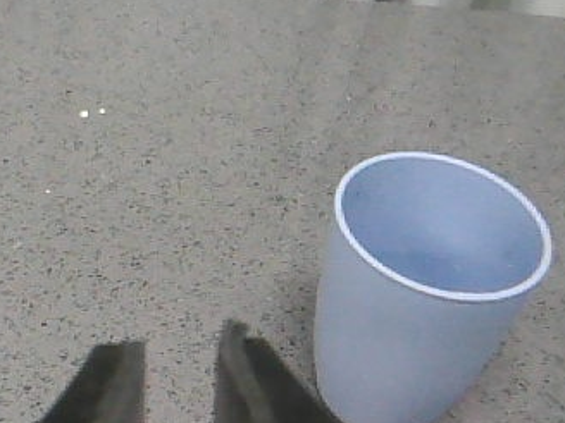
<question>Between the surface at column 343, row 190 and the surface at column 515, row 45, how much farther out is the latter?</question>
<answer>32.9 cm</answer>
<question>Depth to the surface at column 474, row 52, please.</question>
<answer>63.3 cm</answer>
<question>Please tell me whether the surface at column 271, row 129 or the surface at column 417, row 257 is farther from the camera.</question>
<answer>the surface at column 271, row 129</answer>
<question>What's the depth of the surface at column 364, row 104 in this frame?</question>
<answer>56.2 cm</answer>
